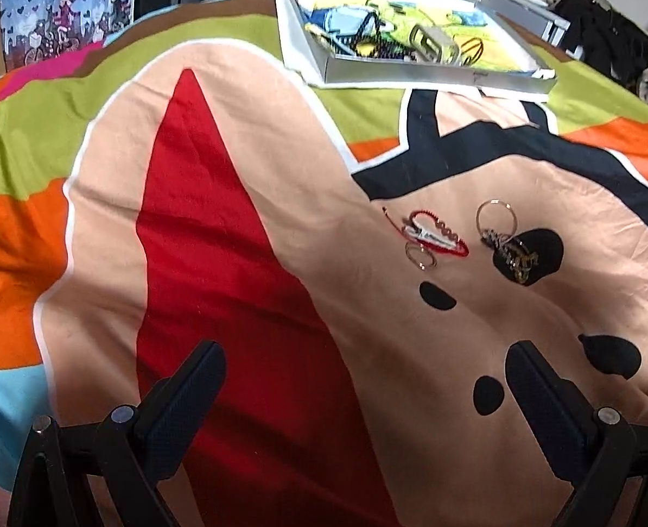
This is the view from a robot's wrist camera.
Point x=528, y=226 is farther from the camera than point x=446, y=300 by 7.7 cm.
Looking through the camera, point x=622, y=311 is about 22.1 cm away.
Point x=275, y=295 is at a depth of 21.6 cm.
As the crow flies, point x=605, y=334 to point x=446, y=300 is 17.4 cm.
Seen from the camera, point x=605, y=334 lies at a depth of 21.7 cm.
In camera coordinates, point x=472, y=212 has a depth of 30.2 cm.
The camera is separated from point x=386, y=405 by 17.2 cm.
